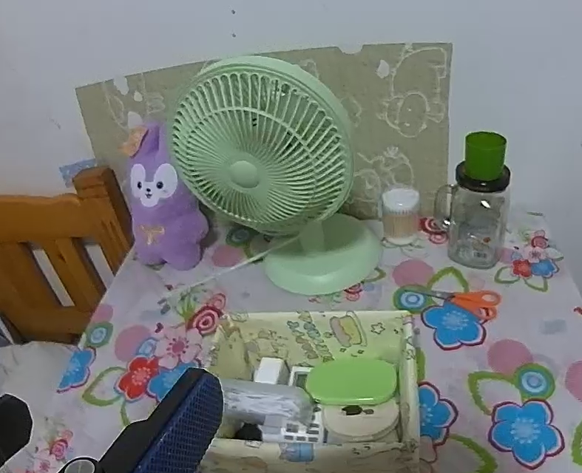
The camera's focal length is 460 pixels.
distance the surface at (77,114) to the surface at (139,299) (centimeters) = 32.9
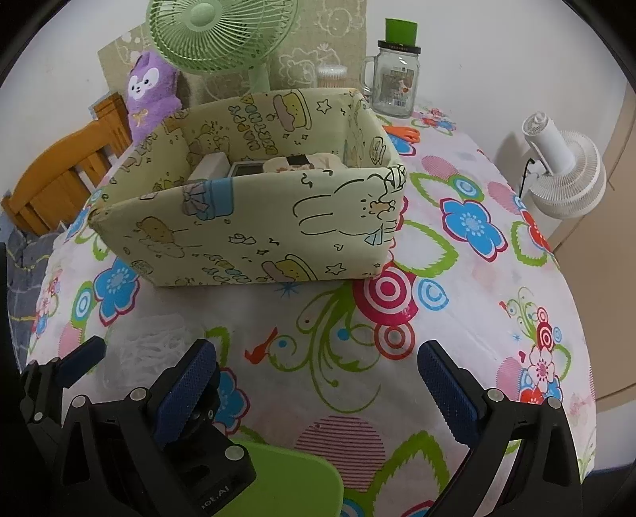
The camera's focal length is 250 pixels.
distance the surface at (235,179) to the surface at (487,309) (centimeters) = 20.1
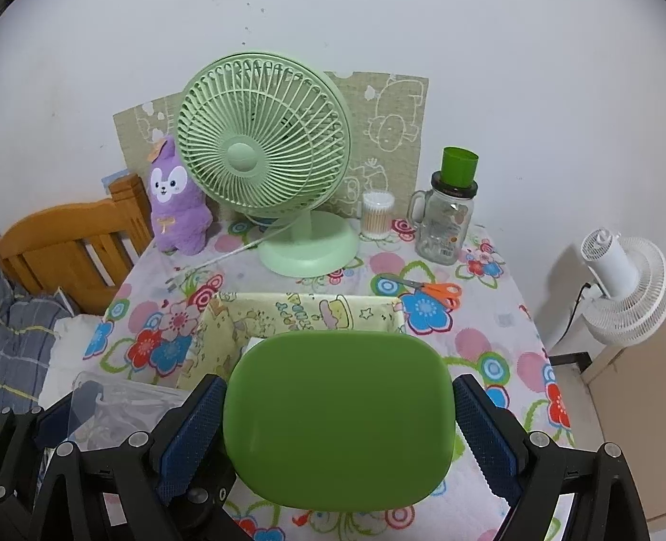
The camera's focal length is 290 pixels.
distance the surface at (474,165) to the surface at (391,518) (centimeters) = 43.3
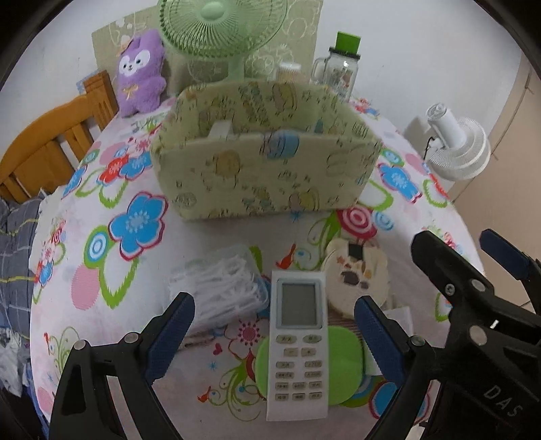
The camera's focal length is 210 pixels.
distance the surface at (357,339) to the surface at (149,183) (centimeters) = 30.1
